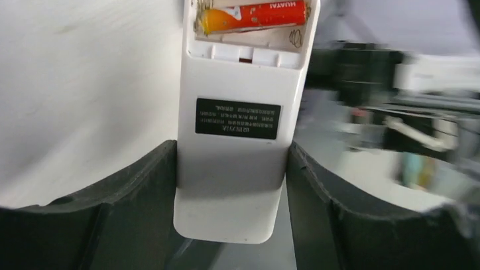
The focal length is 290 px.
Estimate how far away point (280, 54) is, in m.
0.123
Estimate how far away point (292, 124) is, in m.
0.135
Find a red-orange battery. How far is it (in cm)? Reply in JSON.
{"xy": [282, 14], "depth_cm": 11.5}
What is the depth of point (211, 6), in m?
0.116
